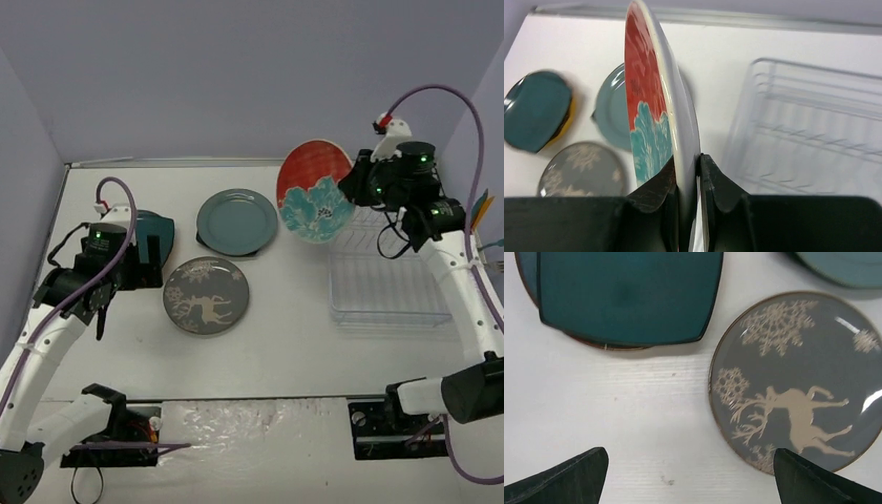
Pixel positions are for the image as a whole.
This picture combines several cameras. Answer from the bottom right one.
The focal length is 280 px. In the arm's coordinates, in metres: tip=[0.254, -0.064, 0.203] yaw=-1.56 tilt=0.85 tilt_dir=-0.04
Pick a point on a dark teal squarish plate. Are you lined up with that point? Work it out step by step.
Dark teal squarish plate: at (628, 290)
Where the gripper would land if lowered straight down: (687, 430)
Gap right in the image ~ -0.060 m
Gap up in the image ~ 0.145 m
Image right, in the arm's axes = (cos(yaw), sin(yaw)) = (cos(-1.56), sin(-1.56)) = (0.011, -1.000)
Image up, in the arm's axes = (-sin(yaw), cos(yaw)) = (1.000, 0.011)
Move = gap right * image right + gap up * image up = -0.060 * (0.011, -1.000) + 0.145 * (1.000, 0.011) = (0.144, 0.062) m
New position = tip + move = (0.254, -0.064) + (0.144, 0.062) = (0.398, -0.002) m
Length of the move = sqrt(0.144**2 + 0.062**2) = 0.157 m
Lined up (within 0.02 m)? 0.157 >= 0.02, so no
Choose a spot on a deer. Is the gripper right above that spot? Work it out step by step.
Deer: at (801, 413)
Where the gripper would land if lowered straight down: (687, 430)
Gap right in the image ~ 0.135 m
Gap up in the image ~ 0.022 m
Image right, in the arm's axes = (cos(yaw), sin(yaw)) = (cos(-1.56), sin(-1.56)) = (0.011, -1.000)
Image up, in the arm's axes = (-sin(yaw), cos(yaw)) = (1.000, 0.011)
Move = gap right * image right + gap up * image up = 0.135 * (0.011, -1.000) + 0.022 * (1.000, 0.011) = (0.023, -0.135) m
New position = tip + move = (0.254, -0.064) + (0.023, -0.135) = (0.277, -0.199) m
Length of the move = sqrt(0.023**2 + (-0.135)**2) = 0.137 m
Lined up (within 0.02 m)? 0.137 >= 0.02, so no
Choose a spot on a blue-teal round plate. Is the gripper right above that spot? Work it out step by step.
Blue-teal round plate: at (863, 257)
Where the gripper would land if lowered straight down: (687, 430)
Gap right in the image ~ 0.194 m
Gap up in the image ~ 0.194 m
Image right, in the arm's axes = (cos(yaw), sin(yaw)) = (cos(-1.56), sin(-1.56)) = (0.011, -1.000)
Image up, in the arm's axes = (-sin(yaw), cos(yaw)) = (1.000, 0.011)
Move = gap right * image right + gap up * image up = 0.194 * (0.011, -1.000) + 0.194 * (1.000, 0.011) = (0.196, -0.192) m
New position = tip + move = (0.254, -0.064) + (0.196, -0.192) = (0.450, -0.256) m
Length of the move = sqrt(0.196**2 + (-0.192)**2) = 0.274 m
Lined up (within 0.02 m)? 0.274 >= 0.02, so no
